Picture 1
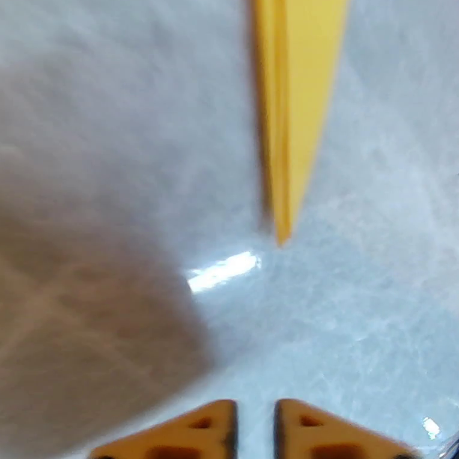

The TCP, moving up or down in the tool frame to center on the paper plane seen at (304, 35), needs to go 7.8 cm up.
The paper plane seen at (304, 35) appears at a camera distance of 9.7 cm.
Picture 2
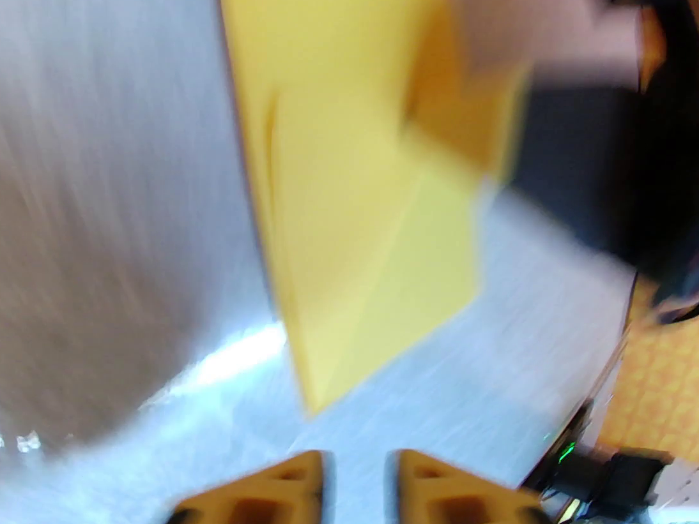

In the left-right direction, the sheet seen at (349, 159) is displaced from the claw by 0.8 cm right.
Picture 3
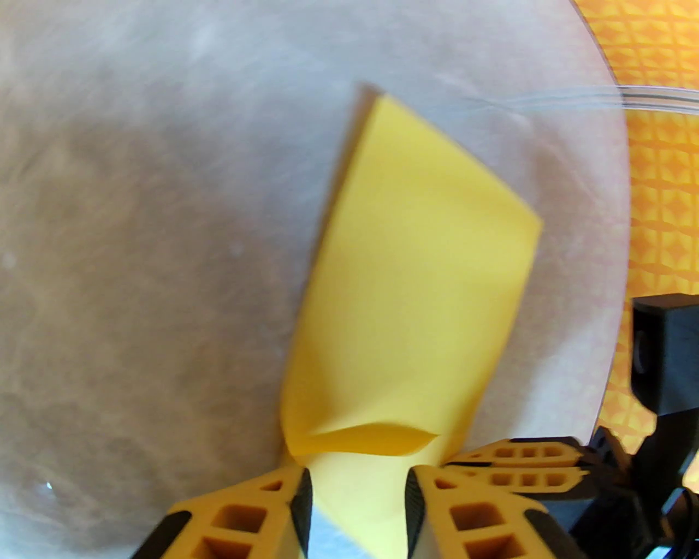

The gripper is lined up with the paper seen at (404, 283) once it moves 2.4 cm right and 3.4 cm up.
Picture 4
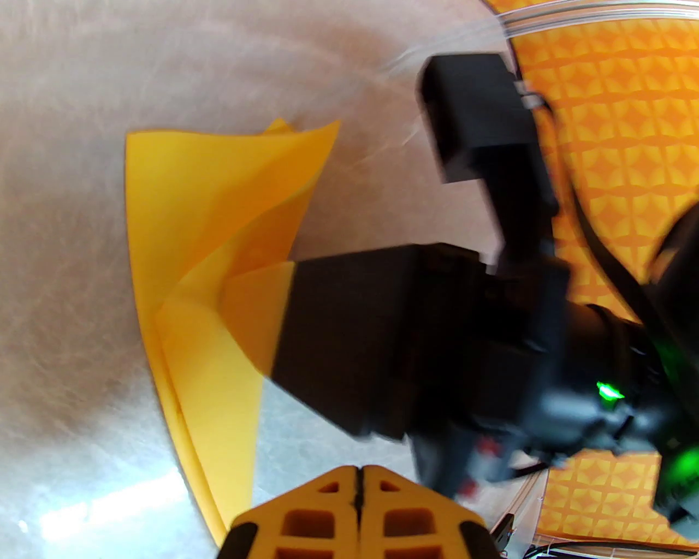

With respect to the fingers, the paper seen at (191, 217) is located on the left.
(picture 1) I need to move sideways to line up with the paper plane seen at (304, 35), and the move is 2.3 cm right.
